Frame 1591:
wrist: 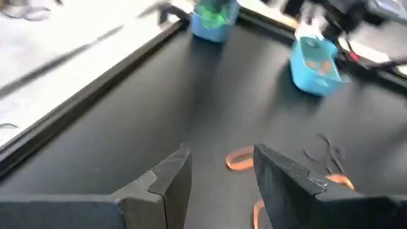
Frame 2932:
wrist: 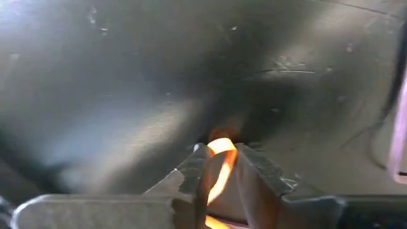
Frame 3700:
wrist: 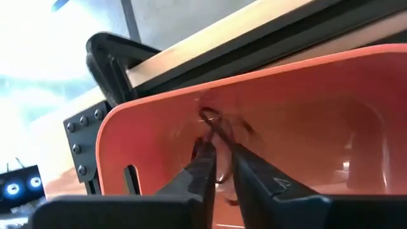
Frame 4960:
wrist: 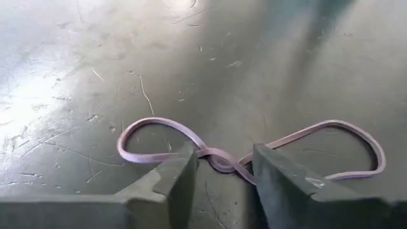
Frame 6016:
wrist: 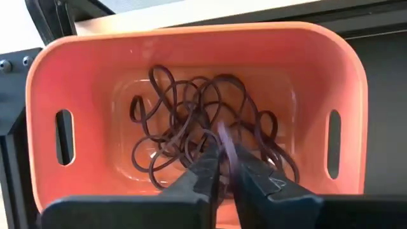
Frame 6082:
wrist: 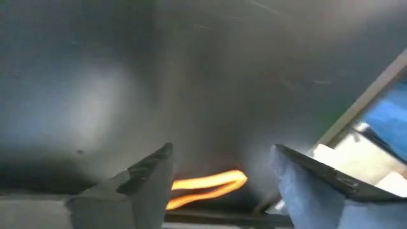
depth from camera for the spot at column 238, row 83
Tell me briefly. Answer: Maybe 14.4 centimetres.
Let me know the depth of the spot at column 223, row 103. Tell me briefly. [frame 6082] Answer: 15.1 centimetres from the camera.
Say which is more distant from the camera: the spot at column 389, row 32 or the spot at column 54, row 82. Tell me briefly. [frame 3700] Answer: Looks like the spot at column 54, row 82.
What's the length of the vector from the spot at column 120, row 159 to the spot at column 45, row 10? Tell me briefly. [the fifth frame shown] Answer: 10.7 centimetres or so.
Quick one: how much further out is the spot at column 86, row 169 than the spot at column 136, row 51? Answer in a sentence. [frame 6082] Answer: The spot at column 86, row 169 is farther by 3.6 centimetres.
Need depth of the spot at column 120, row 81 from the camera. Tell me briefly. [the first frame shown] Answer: Somewhere near 37.8 centimetres.
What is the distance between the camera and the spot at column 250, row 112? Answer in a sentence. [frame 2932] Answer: The spot at column 250, row 112 sits about 9.4 centimetres away.
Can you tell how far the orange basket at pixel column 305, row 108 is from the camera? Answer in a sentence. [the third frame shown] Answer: It's roughly 11.3 centimetres from the lens.
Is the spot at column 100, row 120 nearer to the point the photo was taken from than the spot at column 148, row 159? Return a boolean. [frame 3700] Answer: False
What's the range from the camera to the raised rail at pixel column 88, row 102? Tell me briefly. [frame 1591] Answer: Around 33.7 centimetres.
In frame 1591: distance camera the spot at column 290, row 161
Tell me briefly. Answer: Estimated at 8.3 centimetres.
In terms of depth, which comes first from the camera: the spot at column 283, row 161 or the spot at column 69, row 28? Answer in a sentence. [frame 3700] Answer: The spot at column 283, row 161 is the nearer one.
